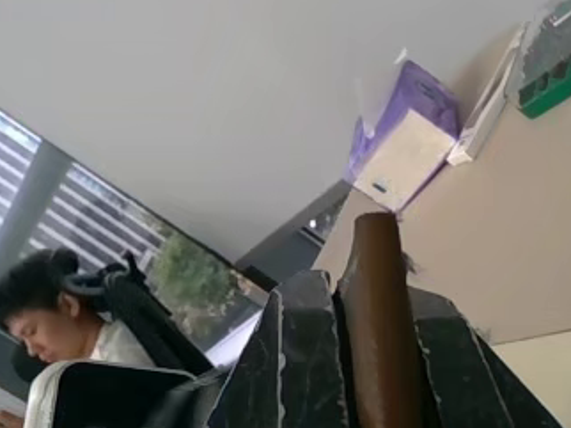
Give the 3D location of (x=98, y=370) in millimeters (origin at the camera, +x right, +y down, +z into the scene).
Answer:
(-49, 41, 184)

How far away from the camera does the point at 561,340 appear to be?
0.335m

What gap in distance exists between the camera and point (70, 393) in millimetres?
179

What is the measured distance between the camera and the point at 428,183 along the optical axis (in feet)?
2.063

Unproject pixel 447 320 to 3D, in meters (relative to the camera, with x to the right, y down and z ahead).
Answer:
(0.018, 0.012, 0.076)

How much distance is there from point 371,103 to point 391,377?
60.2 cm

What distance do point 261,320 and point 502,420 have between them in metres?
0.027

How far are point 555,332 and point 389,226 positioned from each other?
0.964 ft

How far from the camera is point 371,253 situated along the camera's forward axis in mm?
78

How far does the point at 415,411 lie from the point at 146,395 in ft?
0.443

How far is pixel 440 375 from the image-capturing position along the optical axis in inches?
2.68

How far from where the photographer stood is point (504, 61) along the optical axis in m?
0.626

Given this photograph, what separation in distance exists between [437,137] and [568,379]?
0.323 meters

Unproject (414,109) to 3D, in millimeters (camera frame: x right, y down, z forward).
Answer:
(113, -91, 604)

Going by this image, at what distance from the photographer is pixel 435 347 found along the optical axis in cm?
7.2

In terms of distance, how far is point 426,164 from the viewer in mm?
619

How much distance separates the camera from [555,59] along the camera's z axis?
0.493m
